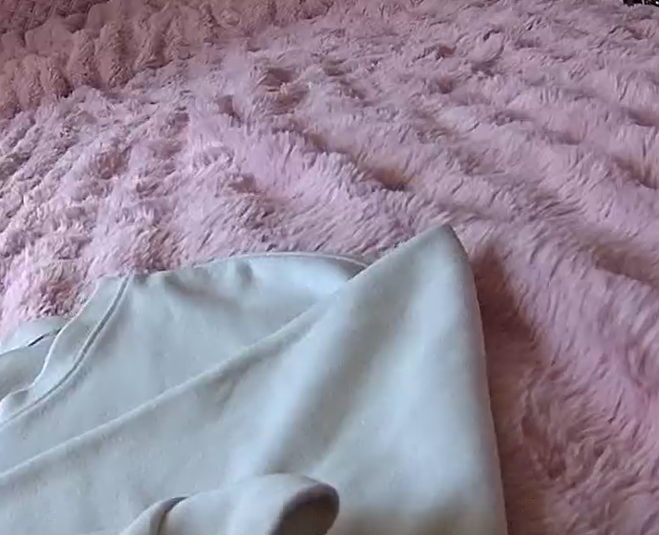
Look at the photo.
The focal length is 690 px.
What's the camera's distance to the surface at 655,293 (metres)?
0.227 m
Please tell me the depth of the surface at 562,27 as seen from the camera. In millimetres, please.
693 mm
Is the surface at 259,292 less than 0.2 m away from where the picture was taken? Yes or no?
No
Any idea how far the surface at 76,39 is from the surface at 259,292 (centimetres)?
131.5 cm
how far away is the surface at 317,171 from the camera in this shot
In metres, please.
0.418 m
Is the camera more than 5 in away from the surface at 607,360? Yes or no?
Yes
